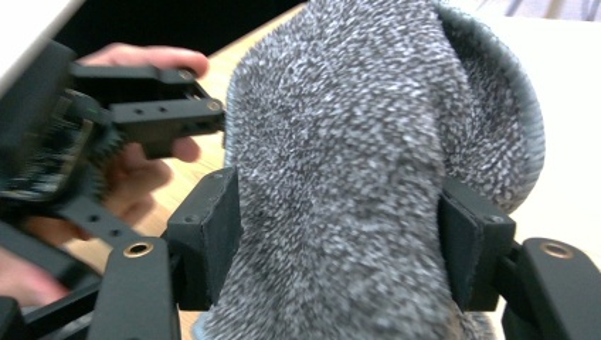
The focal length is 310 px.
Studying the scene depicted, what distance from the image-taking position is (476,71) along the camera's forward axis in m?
0.10

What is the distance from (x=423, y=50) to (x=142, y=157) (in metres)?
0.15

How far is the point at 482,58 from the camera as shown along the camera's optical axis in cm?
10.1

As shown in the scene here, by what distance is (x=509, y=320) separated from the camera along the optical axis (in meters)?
0.06

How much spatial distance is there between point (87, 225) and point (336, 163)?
0.09 m

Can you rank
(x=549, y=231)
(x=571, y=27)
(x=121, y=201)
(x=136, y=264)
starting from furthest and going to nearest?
(x=571, y=27) > (x=549, y=231) > (x=121, y=201) > (x=136, y=264)

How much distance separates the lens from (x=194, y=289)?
0.239 ft

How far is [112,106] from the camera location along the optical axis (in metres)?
0.13

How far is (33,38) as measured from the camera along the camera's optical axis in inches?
3.12

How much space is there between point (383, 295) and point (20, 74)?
0.12 m

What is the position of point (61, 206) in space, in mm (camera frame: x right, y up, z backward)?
(-86, -13, -110)

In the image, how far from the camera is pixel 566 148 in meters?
0.26

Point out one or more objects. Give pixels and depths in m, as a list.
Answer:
- grey knitted beanie [340,184]: 0.095 m

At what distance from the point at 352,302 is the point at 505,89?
0.269ft

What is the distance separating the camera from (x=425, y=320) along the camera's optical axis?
7.3 centimetres

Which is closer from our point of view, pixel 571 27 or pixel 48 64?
pixel 48 64

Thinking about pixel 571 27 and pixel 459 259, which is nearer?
pixel 459 259

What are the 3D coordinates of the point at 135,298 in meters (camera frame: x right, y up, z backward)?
(-0.028, -0.022, -0.053)
